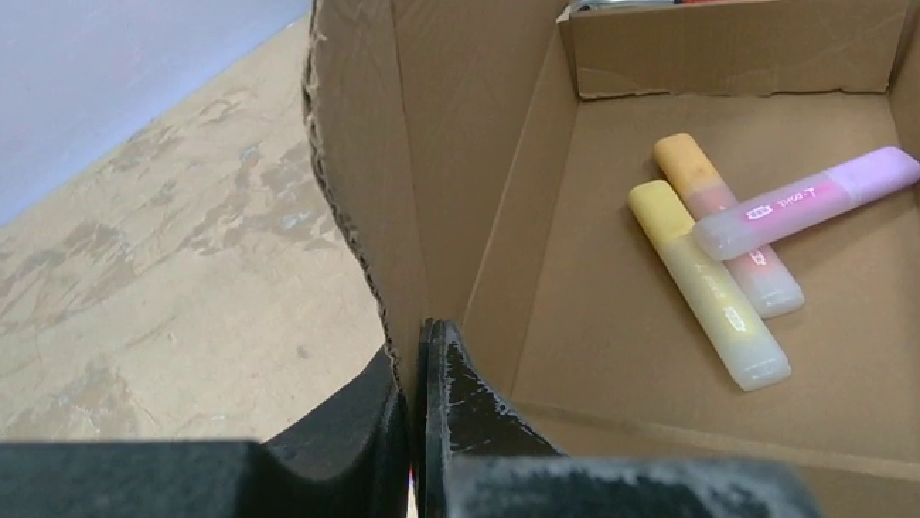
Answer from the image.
To push the yellow highlighter at x=740, y=338 aside, should the gripper travel along the left or right part of the frame? Answer in JSON.
Answer: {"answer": "right"}
To move the orange highlighter at x=766, y=282 away from the middle of the image, do I slide it left or right? Answer in JSON.
Answer: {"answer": "right"}
Pushed sideways the long way to the frame's border, which border does the yellow highlighter at x=740, y=338 hit, left or right? Answer in JSON.
Answer: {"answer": "left"}
